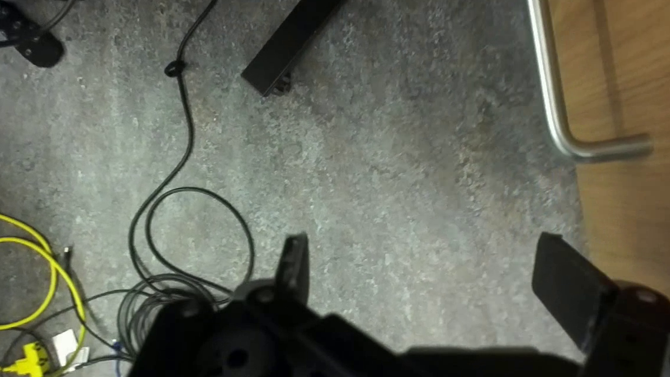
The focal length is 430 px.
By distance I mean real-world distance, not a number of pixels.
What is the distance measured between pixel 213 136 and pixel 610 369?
0.997 meters

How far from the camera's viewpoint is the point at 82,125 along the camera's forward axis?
107.5 centimetres

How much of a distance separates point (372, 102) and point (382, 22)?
0.171 metres

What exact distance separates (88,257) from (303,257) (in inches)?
44.17

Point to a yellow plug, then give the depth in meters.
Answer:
[33,362], 1.079 meters

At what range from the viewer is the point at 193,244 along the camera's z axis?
1.022m

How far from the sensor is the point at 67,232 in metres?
1.089

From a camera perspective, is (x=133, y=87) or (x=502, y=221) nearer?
(x=502, y=221)

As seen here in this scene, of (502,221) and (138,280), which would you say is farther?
(138,280)

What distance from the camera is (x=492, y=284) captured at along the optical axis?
2.882 ft

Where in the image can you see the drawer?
[653, 219]

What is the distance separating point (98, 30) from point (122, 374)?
2.785 ft

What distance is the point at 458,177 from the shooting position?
35.23 inches

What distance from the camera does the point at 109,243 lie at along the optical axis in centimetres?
106.6

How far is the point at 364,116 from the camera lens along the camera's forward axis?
3.066ft

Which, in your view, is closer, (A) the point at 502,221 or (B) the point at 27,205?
(A) the point at 502,221

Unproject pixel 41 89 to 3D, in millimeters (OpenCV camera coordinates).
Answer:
(-737, -249, 1095)

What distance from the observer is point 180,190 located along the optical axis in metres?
1.026

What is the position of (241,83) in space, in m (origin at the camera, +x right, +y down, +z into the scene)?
(-0.214, -0.240, 0.992)
